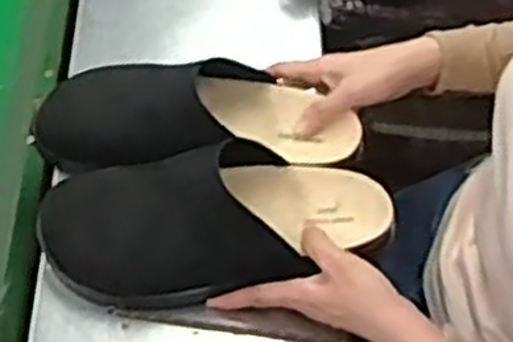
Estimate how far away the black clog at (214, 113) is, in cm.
82.2
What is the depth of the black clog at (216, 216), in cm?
76.2
